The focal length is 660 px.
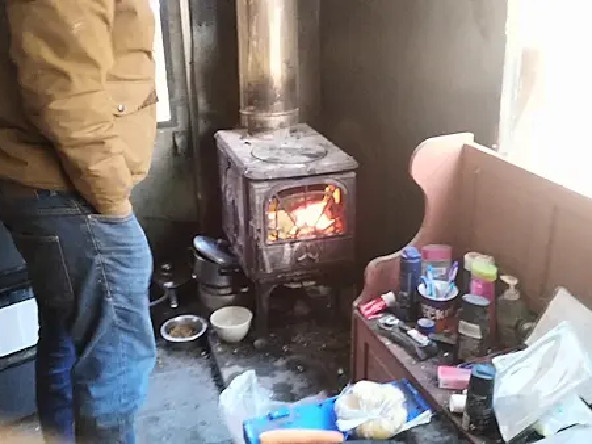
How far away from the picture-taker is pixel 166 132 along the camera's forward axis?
8.46ft

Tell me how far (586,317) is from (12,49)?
1198 mm

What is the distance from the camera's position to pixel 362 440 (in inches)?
50.7

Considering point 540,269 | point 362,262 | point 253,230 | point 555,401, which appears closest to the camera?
point 555,401

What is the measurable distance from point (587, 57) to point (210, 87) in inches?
57.4

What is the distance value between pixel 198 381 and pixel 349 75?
4.05 ft

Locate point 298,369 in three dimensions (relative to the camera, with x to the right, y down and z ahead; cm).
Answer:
(1, 47, 213)

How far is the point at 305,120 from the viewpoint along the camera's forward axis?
275 cm

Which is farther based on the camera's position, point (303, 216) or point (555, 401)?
point (303, 216)

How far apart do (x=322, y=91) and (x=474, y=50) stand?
1.03 m

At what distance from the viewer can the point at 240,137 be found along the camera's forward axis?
2.37 m

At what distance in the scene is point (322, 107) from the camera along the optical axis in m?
2.75

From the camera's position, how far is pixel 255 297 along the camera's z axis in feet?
7.61

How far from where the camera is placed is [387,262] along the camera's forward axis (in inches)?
69.2

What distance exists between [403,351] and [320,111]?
144cm

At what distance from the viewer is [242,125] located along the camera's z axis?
96.7 inches

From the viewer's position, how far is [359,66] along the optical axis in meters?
2.41

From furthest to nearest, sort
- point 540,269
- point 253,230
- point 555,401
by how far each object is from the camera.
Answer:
point 253,230, point 540,269, point 555,401

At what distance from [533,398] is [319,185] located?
1022 mm

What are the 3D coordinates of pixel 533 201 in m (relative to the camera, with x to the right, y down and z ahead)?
(0.52, -0.04, 1.49)

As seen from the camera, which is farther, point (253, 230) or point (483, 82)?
point (253, 230)

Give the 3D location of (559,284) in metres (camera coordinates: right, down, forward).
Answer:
(0.57, 0.13, 1.46)

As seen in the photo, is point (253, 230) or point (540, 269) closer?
point (540, 269)
